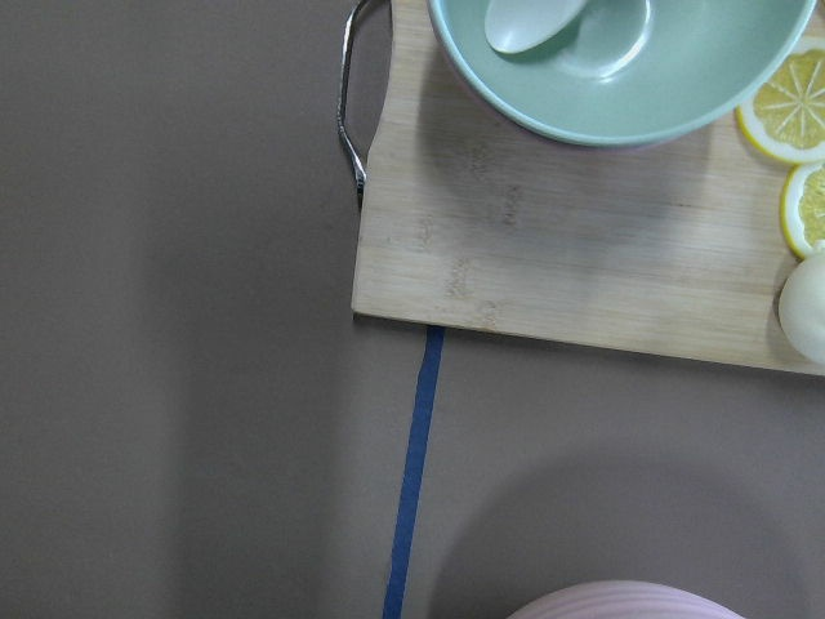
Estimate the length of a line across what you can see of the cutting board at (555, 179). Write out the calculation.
Actual size ≈ 19.8 cm
Edge pixels: (369, 154), (778, 210)
Size in the image = √((778 − 369)² + (210 − 154)²) = 413 px
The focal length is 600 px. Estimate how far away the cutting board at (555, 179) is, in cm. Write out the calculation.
Distance from the camera = focal length × actual size ÷ size in the image = 600 × 19.8 ÷ 413 = 28.8 cm
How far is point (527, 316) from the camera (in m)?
0.294
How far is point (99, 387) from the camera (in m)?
0.319
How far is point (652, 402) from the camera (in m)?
0.309
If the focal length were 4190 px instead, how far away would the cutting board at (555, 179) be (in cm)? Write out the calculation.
Distance from the camera = focal length × actual size ÷ size in the image = 4190 × 19.8 ÷ 413 = 200.9 cm
